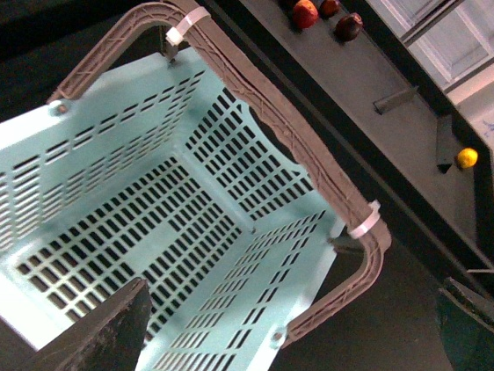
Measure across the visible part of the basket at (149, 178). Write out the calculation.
Real span: about 23.6 cm
Edge pixels: (34, 346), (290, 106)
Span in the image = sqrt((290 - 34)^2 + (346 - 106)^2) = 351 px
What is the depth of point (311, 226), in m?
0.479
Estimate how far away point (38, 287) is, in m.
0.395
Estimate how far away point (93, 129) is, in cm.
33.1
